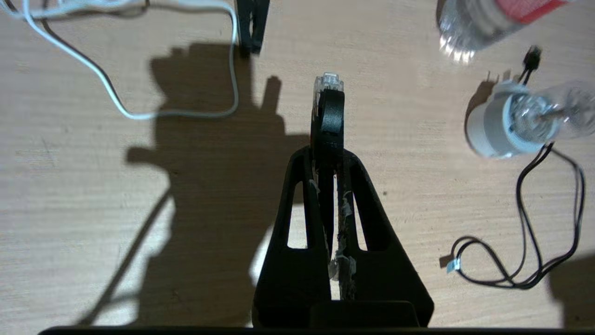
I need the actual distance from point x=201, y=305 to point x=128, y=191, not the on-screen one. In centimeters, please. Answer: 10.7 cm
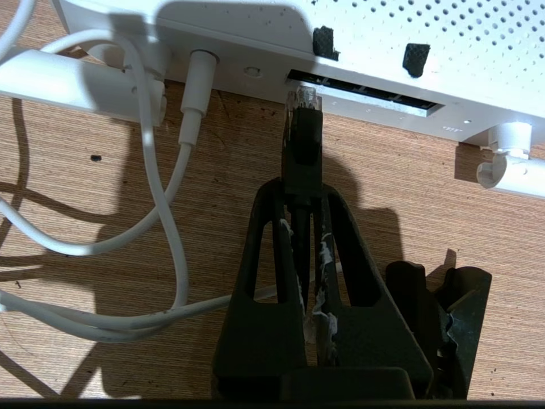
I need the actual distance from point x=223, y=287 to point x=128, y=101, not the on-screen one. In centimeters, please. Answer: 7.2 cm
